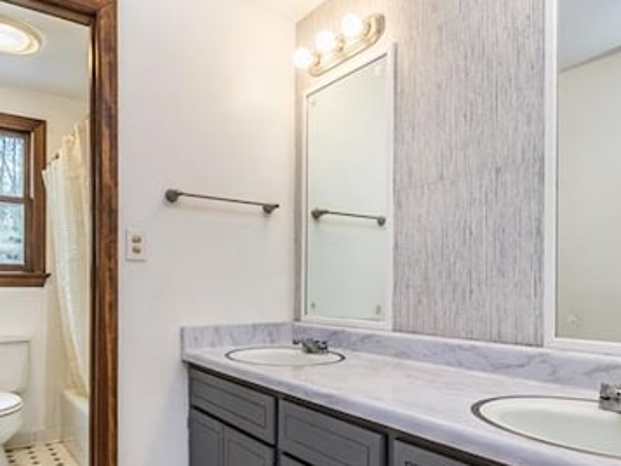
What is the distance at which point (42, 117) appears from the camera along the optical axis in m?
3.23

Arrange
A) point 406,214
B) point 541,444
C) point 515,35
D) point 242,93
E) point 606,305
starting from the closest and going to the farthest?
1. point 541,444
2. point 606,305
3. point 515,35
4. point 406,214
5. point 242,93

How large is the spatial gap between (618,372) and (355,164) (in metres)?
1.25

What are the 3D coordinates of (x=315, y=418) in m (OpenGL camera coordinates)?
(0.01, -0.51, -1.29)

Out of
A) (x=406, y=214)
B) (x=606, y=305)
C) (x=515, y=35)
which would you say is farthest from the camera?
(x=406, y=214)

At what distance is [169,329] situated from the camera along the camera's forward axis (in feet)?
6.44

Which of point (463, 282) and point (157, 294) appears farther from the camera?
point (157, 294)

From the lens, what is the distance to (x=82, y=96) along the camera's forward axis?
332 centimetres

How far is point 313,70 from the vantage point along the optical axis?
2.34 m

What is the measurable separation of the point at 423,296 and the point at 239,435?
807mm

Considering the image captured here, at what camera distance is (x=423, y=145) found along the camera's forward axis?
70.9 inches

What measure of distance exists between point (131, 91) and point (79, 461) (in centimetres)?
205

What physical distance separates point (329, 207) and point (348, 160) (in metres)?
0.23

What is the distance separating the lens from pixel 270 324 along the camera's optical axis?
2.23 meters

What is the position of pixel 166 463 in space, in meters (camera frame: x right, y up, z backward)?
(-0.59, -0.95, -1.90)

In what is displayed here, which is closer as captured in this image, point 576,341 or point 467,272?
point 576,341

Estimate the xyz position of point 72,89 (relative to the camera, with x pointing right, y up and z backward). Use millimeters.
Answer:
(-1530, 904, -3183)

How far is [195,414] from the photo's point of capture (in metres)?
1.91

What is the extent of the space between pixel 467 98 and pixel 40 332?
2830 mm

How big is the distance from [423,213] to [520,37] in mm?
599

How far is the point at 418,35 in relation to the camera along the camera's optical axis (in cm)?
187

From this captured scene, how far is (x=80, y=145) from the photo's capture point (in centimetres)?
256

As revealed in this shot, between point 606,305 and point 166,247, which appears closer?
point 606,305
